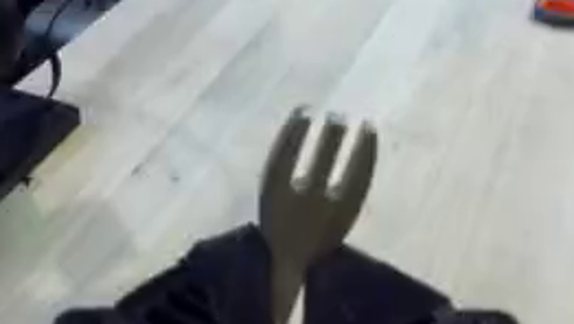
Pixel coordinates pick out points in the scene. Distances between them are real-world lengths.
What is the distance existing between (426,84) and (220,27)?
18.6cm

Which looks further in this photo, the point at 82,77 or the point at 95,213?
the point at 82,77

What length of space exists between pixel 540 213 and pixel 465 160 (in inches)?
2.66

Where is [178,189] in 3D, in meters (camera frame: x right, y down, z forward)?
(-0.071, 0.018, 0.521)

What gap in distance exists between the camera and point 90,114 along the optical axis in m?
0.583

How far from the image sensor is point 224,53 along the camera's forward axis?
0.666m

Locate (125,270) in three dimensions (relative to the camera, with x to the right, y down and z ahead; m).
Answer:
(-0.093, 0.063, 0.457)

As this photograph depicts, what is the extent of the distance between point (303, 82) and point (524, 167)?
0.183 metres

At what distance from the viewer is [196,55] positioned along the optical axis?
0.660 m

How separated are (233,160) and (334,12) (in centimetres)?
24.7

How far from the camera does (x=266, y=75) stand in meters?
0.644

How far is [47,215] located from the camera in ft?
1.612

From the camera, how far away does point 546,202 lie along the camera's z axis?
1.749 ft

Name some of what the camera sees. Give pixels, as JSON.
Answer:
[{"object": "fork", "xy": [316, 174]}]

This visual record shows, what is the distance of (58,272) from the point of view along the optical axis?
453mm

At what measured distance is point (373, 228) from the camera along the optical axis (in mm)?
499

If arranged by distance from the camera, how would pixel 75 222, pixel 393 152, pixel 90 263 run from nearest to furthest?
pixel 90 263 < pixel 75 222 < pixel 393 152

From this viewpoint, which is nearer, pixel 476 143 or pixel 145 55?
pixel 476 143
